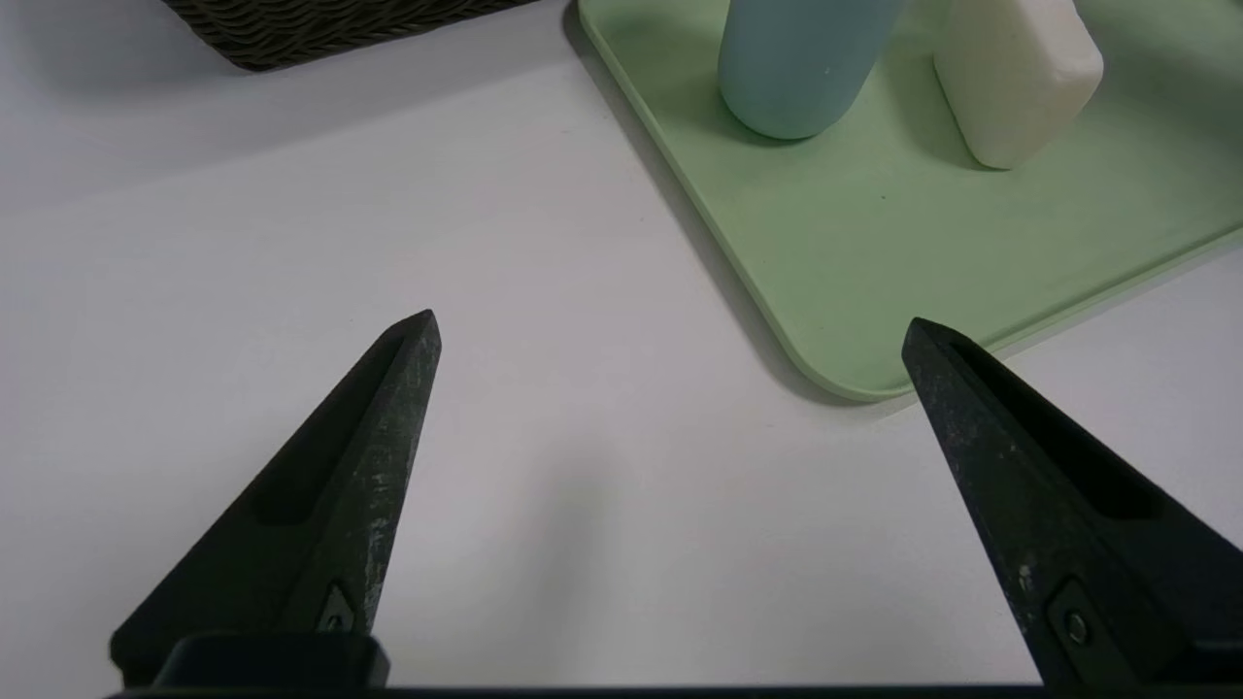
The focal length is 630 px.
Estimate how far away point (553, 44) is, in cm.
32.1
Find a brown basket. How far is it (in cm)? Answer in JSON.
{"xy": [269, 35], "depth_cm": 28.0}
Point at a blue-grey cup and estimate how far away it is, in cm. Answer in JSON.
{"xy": [800, 45], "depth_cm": 24.7}
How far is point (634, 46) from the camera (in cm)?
31.9
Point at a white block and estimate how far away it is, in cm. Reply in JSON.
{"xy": [1021, 64], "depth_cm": 26.2}
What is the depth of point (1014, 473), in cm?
8.7
